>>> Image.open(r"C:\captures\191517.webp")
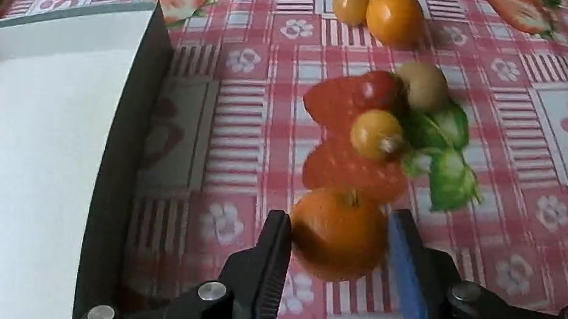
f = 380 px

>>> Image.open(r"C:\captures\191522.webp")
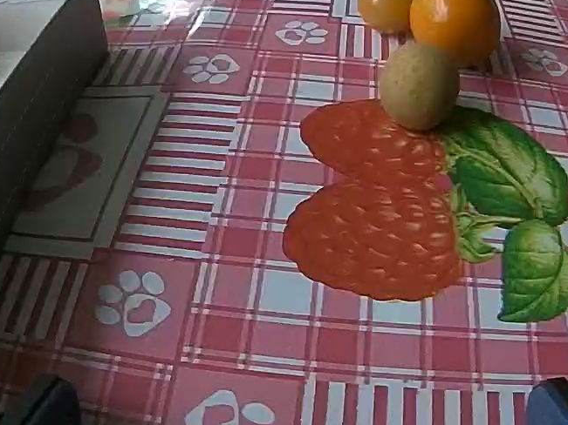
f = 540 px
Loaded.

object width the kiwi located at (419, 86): 1.0in.
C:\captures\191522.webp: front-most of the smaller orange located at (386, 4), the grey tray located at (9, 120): The grey tray.
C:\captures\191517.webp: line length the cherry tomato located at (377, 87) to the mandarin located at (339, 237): 3.0in.
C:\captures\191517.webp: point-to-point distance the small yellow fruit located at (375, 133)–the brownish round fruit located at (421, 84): 1.4in.
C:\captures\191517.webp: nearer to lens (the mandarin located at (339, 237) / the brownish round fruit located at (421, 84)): The mandarin.
